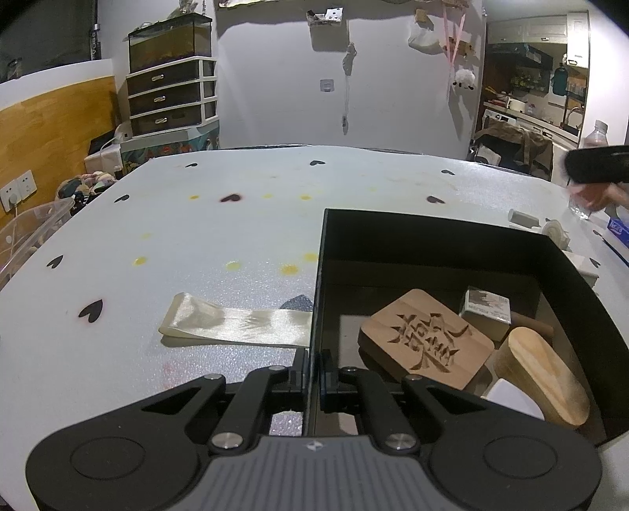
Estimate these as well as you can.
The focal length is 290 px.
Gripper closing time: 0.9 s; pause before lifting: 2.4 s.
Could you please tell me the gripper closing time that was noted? The noted gripper closing time is 0.9 s.
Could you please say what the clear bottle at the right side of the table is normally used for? It is normally used for holding a drink such as water.
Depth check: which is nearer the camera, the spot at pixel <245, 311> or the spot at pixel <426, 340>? spot at pixel <426, 340>
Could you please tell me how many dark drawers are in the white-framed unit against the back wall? Three drawers
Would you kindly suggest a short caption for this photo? Gripper beside an open box on a table
